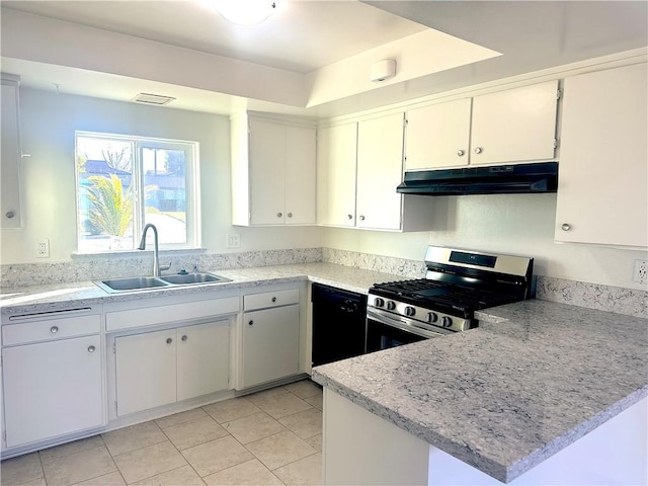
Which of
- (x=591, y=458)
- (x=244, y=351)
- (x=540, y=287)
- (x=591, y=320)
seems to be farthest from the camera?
(x=244, y=351)

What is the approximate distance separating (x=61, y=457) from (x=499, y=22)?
304 centimetres

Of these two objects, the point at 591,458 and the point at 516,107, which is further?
the point at 516,107

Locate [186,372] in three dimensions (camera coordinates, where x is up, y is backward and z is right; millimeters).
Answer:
(-875, -3012, -930)

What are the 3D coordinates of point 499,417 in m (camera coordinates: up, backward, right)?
(-0.45, -1.14, 0.45)

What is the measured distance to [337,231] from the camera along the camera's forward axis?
13.2 feet

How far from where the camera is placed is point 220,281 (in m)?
3.12

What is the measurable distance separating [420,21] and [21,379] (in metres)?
2.63

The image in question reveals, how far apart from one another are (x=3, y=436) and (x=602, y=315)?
3.18 meters

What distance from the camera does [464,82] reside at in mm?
2502

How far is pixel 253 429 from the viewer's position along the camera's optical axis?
2836 mm

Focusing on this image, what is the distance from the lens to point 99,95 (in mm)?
2924

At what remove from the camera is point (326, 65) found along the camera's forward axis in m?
2.96

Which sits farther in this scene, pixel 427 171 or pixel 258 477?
pixel 427 171

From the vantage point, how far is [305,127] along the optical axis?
3.66 m

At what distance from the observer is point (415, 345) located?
1721 mm

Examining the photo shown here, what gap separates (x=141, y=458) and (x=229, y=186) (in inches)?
80.6

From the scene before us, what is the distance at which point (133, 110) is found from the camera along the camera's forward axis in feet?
10.4

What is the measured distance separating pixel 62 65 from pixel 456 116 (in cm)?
216

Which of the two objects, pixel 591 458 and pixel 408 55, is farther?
pixel 408 55

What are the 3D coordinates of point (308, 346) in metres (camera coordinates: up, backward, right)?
(-0.82, -3.51, -0.12)

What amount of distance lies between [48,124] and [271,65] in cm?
149

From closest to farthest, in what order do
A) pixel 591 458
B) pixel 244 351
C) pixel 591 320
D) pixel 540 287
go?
pixel 591 458 → pixel 591 320 → pixel 540 287 → pixel 244 351
